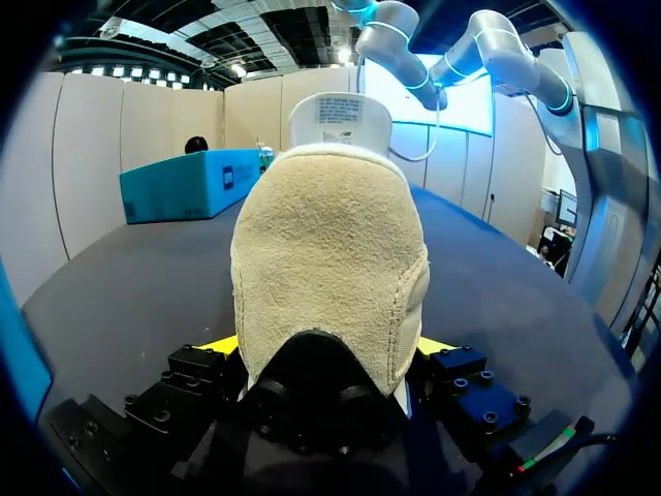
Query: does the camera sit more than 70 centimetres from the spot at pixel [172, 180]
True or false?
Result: false
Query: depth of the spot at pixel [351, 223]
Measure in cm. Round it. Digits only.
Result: 7
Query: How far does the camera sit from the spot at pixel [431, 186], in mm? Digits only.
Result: 1968
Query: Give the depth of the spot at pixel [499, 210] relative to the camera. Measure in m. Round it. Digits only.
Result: 1.86
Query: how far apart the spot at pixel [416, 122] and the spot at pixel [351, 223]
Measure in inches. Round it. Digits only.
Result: 70
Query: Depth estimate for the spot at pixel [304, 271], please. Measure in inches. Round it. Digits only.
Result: 3
